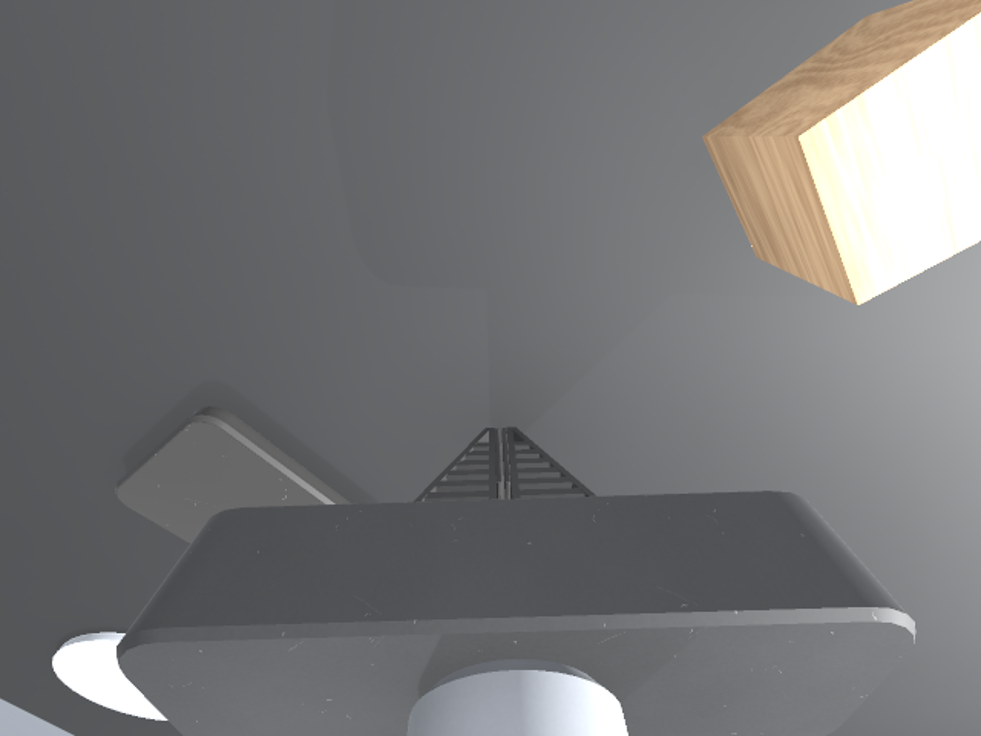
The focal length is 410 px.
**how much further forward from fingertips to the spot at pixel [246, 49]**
0.6 cm

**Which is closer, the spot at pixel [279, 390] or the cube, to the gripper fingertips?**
The spot at pixel [279, 390]

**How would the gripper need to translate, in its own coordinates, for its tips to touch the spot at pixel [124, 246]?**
Left: 11.2 cm, up: 6.8 cm, forward: 0.7 cm

